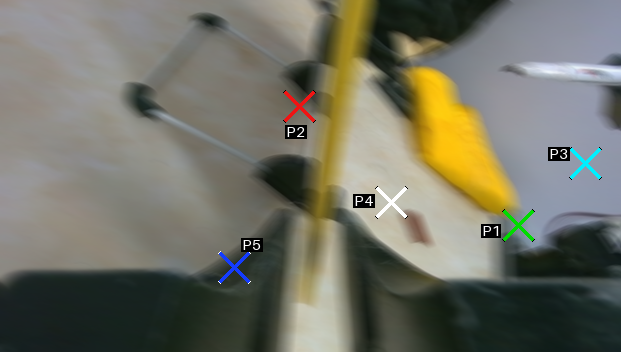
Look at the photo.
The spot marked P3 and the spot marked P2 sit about 0.758 m from each other.
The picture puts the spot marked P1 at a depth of 0.761 m.
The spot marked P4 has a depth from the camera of 0.383 m.
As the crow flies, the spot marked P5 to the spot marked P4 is 0.319 m.
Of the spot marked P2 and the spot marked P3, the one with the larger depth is the spot marked P3.
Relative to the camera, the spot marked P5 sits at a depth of 0.084 m.
